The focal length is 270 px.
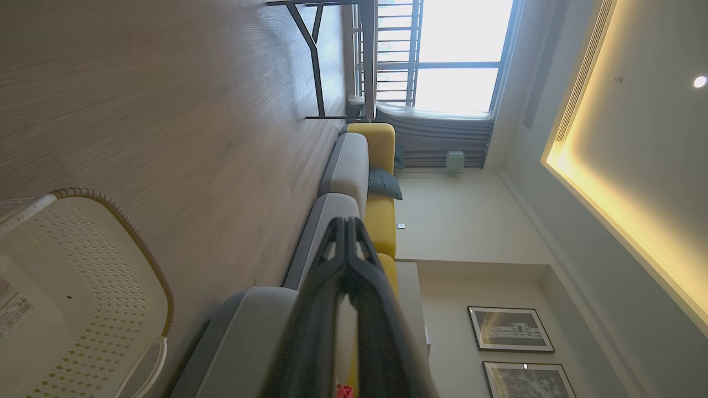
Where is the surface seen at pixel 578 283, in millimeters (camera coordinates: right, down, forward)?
(1837, 762, 2116)

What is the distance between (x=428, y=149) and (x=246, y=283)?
10.548ft

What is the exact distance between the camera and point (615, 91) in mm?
2052

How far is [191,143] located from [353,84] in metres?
3.147

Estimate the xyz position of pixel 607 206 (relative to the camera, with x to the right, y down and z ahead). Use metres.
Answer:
(2.043, 0.136, 2.080)

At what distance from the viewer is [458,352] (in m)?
2.047

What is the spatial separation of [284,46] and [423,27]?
2.550 m

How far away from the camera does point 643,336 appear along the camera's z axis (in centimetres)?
159.1

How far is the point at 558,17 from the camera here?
2678mm

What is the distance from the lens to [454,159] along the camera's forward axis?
140.48 inches

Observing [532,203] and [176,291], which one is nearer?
[176,291]

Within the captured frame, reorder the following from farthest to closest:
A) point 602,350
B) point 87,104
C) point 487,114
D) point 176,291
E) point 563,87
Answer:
point 487,114, point 563,87, point 602,350, point 176,291, point 87,104

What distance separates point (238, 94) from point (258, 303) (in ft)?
2.313

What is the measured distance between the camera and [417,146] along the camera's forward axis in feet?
12.276

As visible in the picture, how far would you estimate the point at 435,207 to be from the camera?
3.150 m

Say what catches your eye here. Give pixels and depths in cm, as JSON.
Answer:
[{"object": "basket", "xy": [83, 299], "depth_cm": 42.2}]

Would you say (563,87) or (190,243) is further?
(563,87)

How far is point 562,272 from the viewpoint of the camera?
2.247 metres
